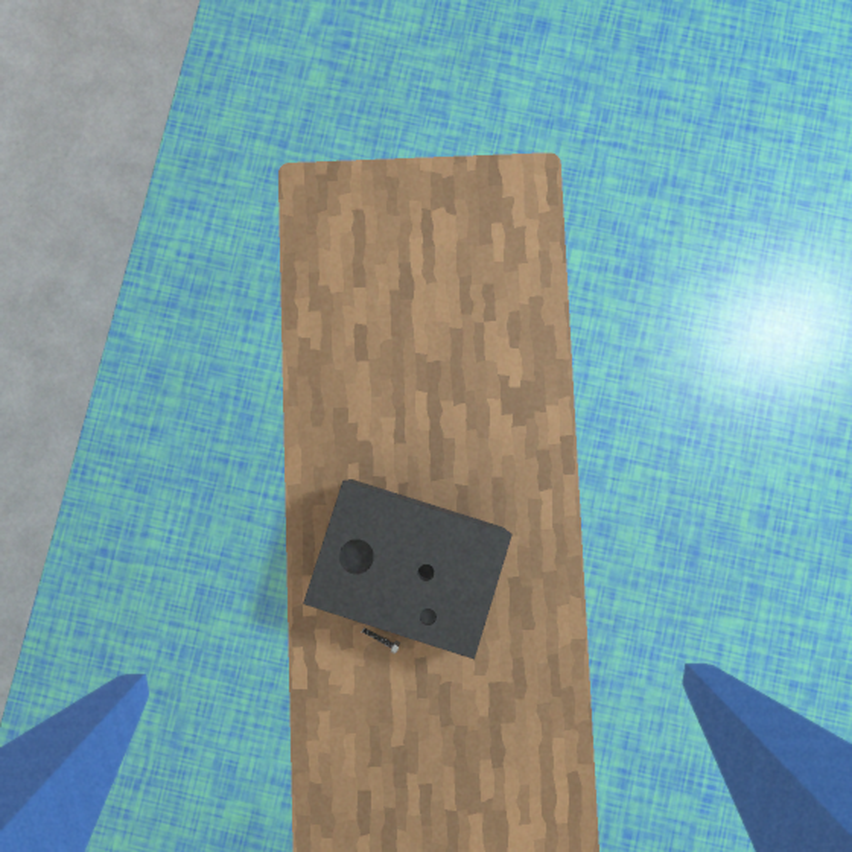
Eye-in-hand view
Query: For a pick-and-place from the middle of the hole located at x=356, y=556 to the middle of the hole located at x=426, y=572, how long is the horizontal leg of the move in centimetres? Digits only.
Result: 4.6
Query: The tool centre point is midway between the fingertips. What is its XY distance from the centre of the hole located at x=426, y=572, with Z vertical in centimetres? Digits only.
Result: 3.3
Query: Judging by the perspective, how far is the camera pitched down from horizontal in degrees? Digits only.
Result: 86
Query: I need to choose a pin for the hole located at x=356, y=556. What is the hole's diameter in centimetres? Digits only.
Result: 2.2
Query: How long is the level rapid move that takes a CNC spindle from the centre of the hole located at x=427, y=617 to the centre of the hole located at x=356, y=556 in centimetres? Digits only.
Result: 5.9
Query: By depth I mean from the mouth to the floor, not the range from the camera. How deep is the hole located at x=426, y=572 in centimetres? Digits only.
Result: 1.1
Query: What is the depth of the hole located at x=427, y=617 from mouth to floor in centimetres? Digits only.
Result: 0.4
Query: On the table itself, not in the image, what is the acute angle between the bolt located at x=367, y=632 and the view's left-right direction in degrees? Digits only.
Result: 27
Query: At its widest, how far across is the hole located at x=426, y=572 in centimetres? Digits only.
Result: 1.1
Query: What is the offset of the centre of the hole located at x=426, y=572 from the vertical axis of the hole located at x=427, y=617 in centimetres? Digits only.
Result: 2.8
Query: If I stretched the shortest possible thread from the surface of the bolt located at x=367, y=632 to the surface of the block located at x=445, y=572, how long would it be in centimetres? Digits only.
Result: 1.3
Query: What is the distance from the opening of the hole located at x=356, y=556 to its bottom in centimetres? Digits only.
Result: 1.0
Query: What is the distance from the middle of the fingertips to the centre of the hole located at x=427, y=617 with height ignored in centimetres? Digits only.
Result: 6.1
